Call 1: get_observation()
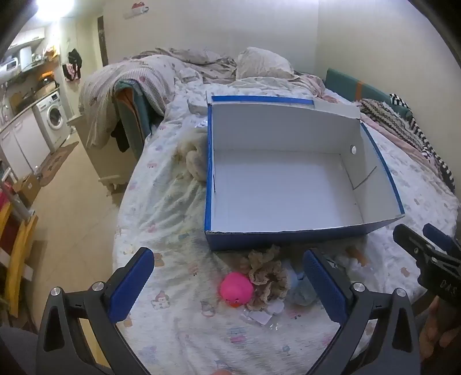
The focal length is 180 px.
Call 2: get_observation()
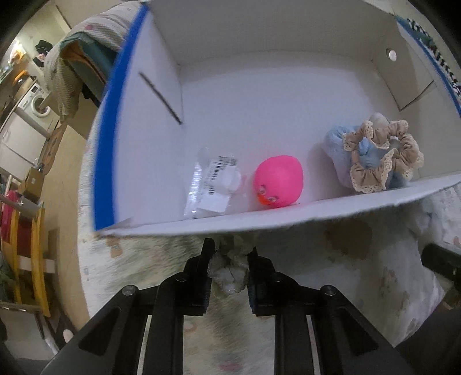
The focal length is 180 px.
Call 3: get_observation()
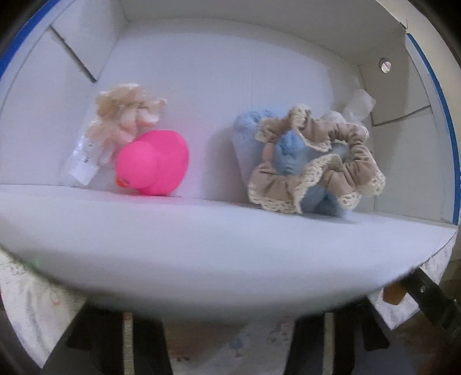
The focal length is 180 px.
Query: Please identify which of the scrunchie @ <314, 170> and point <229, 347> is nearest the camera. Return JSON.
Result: {"value": "scrunchie @ <314, 170>"}
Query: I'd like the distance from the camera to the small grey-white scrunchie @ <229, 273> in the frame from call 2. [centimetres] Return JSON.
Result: {"value_cm": 8.9}
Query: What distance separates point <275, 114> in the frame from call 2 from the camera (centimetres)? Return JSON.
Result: {"value_cm": 17.4}
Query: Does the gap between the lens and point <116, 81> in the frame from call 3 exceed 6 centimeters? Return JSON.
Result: {"value": true}
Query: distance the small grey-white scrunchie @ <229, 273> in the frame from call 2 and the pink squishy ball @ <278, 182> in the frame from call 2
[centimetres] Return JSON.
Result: {"value_cm": 7.6}
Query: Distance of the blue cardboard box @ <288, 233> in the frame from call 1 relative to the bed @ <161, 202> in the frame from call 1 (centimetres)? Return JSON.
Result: {"value_cm": 25.4}
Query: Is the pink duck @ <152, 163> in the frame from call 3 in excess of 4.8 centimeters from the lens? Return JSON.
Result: {"value": true}
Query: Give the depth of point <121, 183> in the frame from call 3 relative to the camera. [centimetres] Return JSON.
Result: {"value_cm": 9.4}
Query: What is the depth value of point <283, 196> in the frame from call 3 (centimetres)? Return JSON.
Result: {"value_cm": 8.8}
